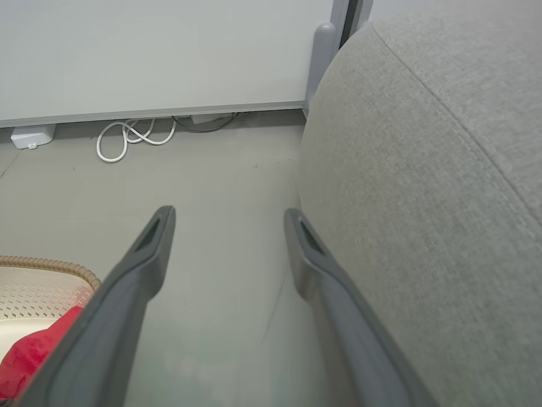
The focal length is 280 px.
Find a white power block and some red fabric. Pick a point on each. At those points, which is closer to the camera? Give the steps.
White power block: pixel (31, 136), depth ≈ 69.4 cm
Red fabric: pixel (34, 346), depth ≈ 30.9 cm
Depths: 30.9 < 69.4
Closer to the camera: red fabric
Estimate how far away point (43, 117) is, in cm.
65.5
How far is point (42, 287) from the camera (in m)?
0.341
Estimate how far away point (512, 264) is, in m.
0.104
